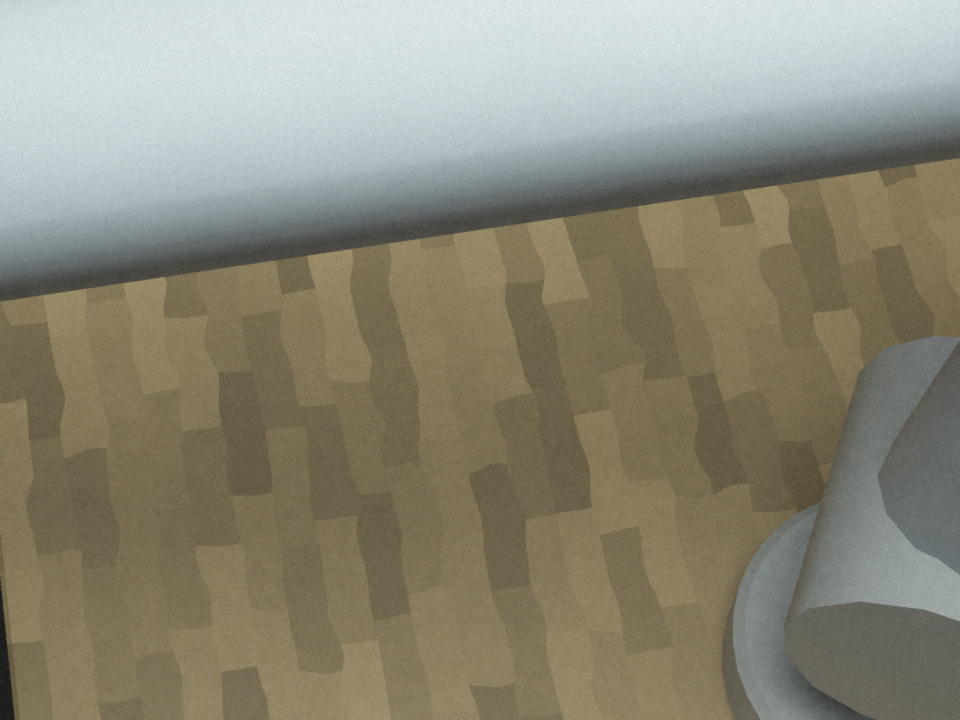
Query: How much further from the camera does the spot at pixel (x=261, y=369) appear to be than the spot at pixel (x=708, y=9) in metres? Digits only.
Result: 0.47
Query: In three-dimensional space, how far apart are the spot at pixel (x=261, y=369) and the spot at pixel (x=852, y=499) in metres? Digits only.
Result: 0.28
Query: How far from the camera would you say the spot at pixel (x=288, y=273) is in metres? Digits only.
Result: 1.01
Query: How far off is the spot at pixel (x=846, y=385) from whoever took this picture in metres? Digits only.
Result: 1.00
Query: What's the distance from my viewpoint to the spot at pixel (x=852, y=499) in metres? Digits only.
Result: 0.81
Query: the depth at the spot at pixel (x=617, y=678) in metres? Digits only.
Result: 0.93
Query: How far does the spot at pixel (x=288, y=273) sit from the spot at pixel (x=708, y=9) in metres? Digits only.
Result: 0.51
Query: what depth is the spot at pixel (x=620, y=443) at
[metres] Digits only.
Result: 0.98
